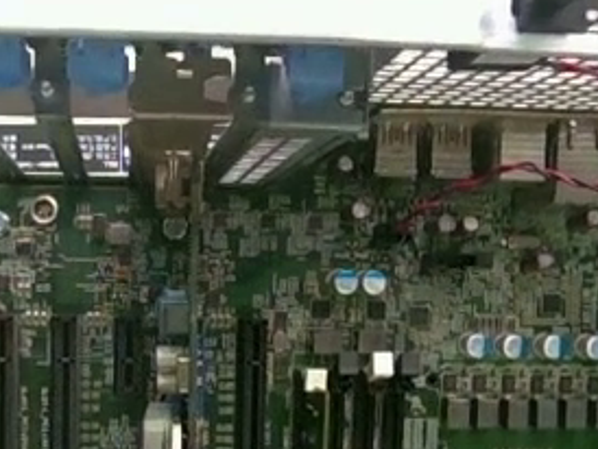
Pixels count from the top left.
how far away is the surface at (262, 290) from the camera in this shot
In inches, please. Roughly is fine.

Somewhere near 11 in.

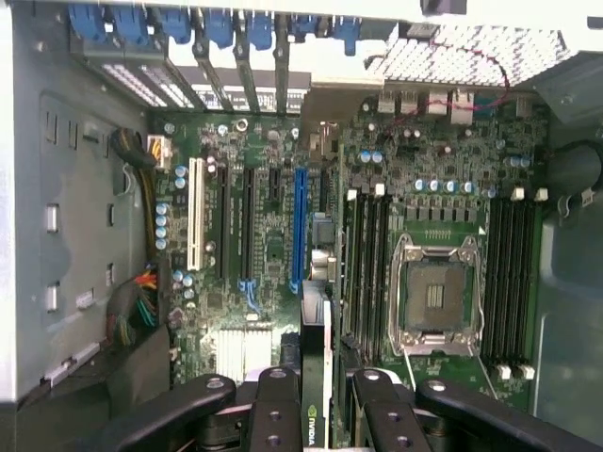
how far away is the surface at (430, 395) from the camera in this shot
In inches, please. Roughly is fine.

Somewhere near 4 in.

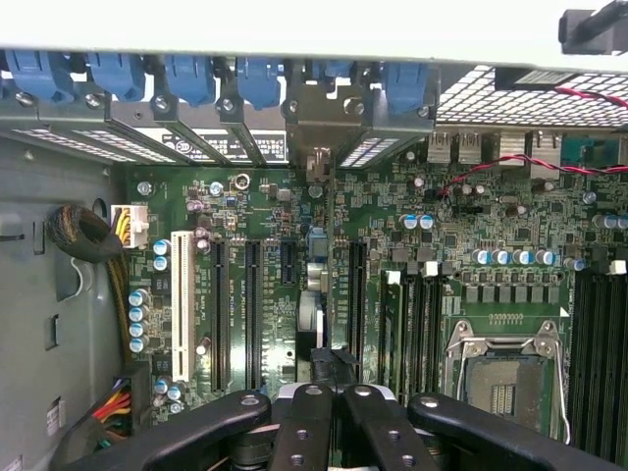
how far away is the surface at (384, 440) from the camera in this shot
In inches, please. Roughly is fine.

Somewhere near 3 in.

